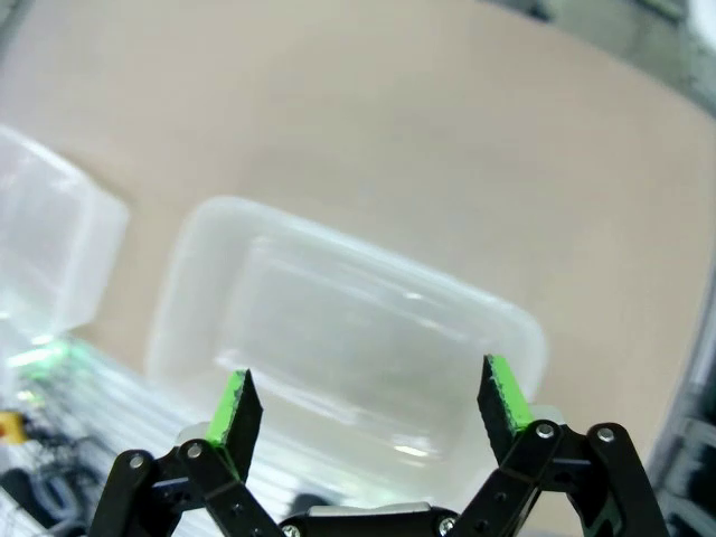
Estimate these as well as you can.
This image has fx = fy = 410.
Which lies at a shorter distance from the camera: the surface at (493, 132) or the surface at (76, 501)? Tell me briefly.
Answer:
It looks like the surface at (493, 132) is nearer.
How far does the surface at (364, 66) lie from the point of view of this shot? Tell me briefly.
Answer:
426 millimetres, roughly.
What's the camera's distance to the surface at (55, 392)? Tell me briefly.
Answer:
About 606 millimetres from the camera.
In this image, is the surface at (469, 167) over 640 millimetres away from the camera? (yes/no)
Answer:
no
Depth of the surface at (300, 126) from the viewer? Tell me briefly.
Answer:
About 431 millimetres from the camera.
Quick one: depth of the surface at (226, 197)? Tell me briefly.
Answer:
Depth: 439 millimetres.
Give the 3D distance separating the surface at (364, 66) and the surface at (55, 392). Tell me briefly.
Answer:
About 773 millimetres, straight-line.
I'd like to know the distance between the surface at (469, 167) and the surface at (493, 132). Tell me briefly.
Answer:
It comes to 52 millimetres.
